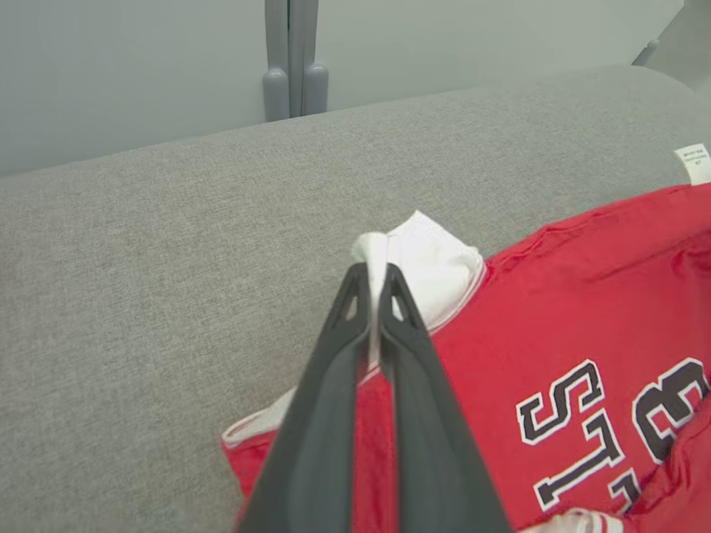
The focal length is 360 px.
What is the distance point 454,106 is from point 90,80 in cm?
44.6

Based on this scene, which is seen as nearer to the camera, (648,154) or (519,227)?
(519,227)

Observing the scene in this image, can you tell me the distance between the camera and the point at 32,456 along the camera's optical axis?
6.32 inches

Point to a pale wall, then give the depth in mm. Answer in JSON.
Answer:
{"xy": [75, 74], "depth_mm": 427}

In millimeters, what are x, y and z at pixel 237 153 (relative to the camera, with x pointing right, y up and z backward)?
(-93, 89, -283)

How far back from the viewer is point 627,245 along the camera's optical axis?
24.9 centimetres

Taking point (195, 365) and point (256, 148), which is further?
point (256, 148)

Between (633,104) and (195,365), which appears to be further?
(633,104)

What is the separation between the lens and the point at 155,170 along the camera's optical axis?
0.859 feet

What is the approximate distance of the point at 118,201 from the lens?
0.240m

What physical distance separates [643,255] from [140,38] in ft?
1.868

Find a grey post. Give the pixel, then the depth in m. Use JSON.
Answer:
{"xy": [292, 59], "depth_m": 0.537}

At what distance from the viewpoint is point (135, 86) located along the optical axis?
470 mm

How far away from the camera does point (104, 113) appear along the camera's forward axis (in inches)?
18.84

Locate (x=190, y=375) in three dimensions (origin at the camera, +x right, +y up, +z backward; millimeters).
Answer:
(-84, -56, -187)

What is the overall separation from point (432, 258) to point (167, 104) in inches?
20.50

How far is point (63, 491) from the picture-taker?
156mm

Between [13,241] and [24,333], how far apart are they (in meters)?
0.066

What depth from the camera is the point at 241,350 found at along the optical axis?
7.76 inches
